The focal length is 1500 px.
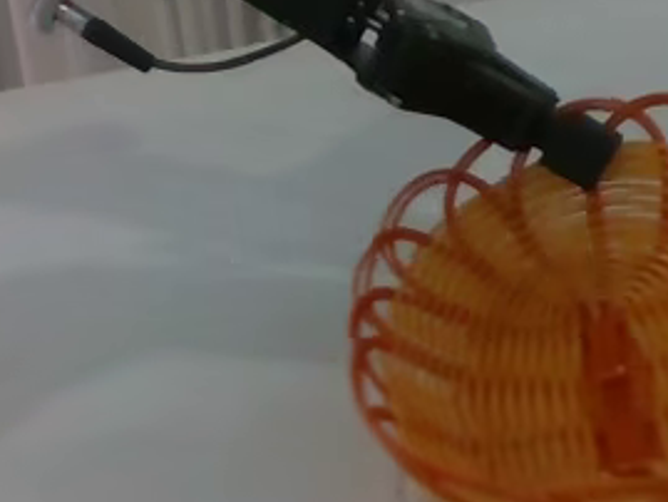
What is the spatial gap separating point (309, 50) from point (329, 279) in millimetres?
284

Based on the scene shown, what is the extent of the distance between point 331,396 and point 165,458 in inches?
2.18

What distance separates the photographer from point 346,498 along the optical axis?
40.5 centimetres

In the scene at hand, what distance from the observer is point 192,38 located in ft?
5.864

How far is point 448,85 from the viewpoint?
1.343 feet

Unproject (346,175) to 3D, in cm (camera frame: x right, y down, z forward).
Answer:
(0.5, -3.1, 62.4)

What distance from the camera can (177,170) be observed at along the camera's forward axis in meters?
0.649

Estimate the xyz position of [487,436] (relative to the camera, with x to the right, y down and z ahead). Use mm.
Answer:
(40, 48, 387)

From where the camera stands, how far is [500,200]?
1.429 ft

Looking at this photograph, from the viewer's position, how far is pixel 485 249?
0.429 m

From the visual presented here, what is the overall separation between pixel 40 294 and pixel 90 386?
3.09 inches

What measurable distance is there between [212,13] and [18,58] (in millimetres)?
245

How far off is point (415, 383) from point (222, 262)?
17.8 centimetres

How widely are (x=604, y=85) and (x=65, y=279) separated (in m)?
0.278

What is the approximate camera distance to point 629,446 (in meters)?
0.382

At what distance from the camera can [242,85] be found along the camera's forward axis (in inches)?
29.57

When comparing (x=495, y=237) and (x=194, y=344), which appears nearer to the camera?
(x=495, y=237)

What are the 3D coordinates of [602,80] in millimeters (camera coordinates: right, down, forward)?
(125, -79, 701)

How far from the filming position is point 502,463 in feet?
1.246
